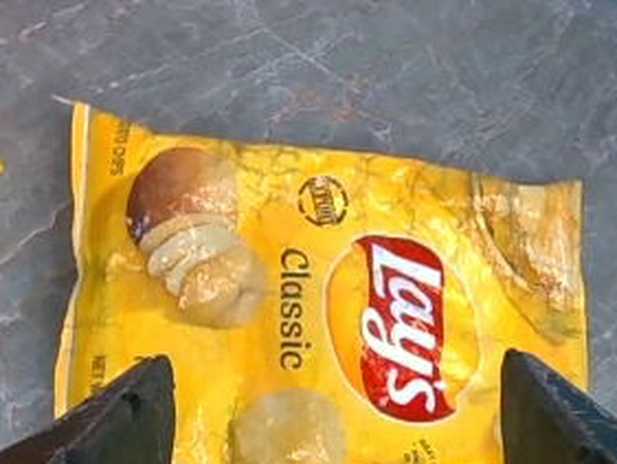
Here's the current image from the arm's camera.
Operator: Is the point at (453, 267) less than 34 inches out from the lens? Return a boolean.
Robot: true
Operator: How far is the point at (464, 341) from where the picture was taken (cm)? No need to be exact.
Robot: 39 centimetres
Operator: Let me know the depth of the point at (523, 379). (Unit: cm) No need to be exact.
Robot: 13 centimetres
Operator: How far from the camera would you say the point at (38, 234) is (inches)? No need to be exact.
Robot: 14 inches
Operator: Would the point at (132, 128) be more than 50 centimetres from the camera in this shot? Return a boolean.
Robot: false
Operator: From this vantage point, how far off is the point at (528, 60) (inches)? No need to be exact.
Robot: 18 inches
